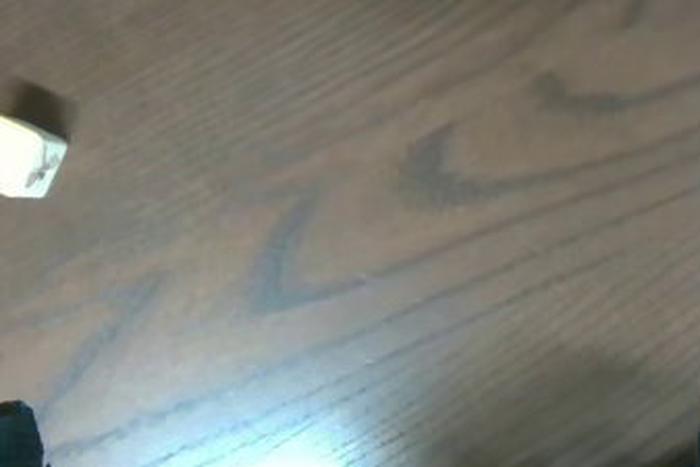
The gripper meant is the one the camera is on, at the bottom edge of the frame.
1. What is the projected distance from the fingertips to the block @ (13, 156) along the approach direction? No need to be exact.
21 cm
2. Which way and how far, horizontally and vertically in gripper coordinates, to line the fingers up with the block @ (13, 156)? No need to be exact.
15 cm left; 3 cm down
